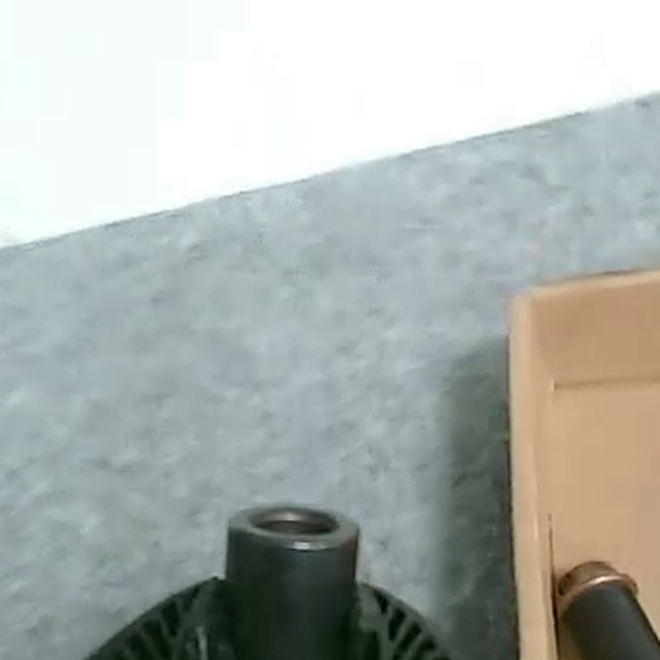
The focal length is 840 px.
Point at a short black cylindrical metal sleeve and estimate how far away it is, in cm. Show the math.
Pixel: (289, 594)
Edge pixels: (212, 636), (345, 651)
Size in the image = sqrt((345 - 212)^2 + (651 - 636)^2) = 134 px
Physical size: about 2.0 cm
Distance = focal length * physical size / size in the image = 840 * 2.0 / 134 = 12.5 cm
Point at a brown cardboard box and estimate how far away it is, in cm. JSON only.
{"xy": [644, 372], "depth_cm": 25.8}
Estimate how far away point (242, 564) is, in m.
0.122
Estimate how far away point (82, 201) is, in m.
0.402
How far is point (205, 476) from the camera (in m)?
0.284
